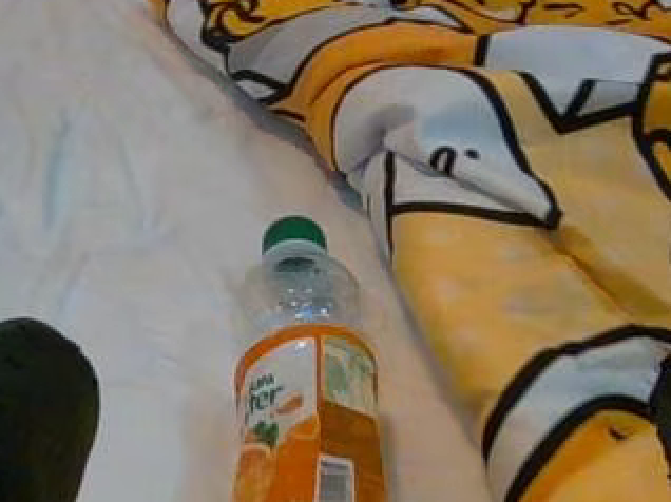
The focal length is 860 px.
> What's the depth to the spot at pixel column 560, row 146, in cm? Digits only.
38.6
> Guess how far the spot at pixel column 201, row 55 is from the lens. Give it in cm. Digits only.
57.5
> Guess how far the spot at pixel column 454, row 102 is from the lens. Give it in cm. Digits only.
38.4
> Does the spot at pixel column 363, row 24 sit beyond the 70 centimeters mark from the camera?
No.
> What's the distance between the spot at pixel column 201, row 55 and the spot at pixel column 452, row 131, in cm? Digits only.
25.2
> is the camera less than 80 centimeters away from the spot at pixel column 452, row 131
Yes.
